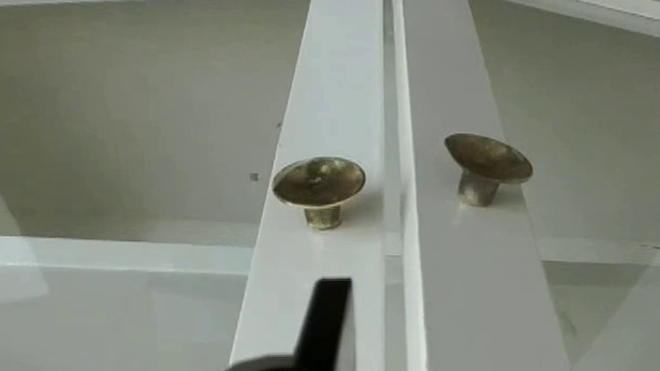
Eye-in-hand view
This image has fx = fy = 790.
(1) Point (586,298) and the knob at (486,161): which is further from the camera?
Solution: point (586,298)
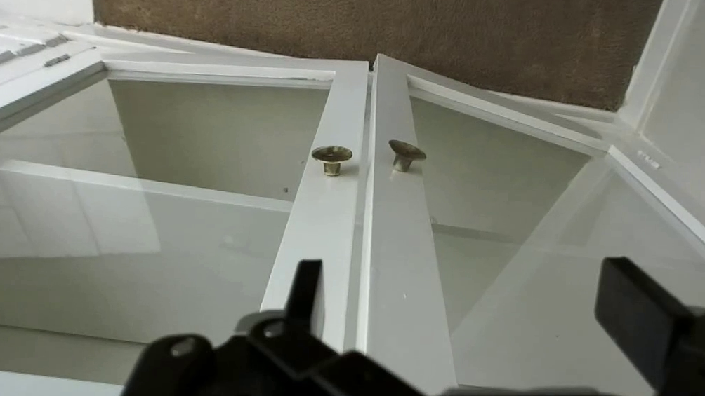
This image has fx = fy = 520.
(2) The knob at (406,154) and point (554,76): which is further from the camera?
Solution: point (554,76)
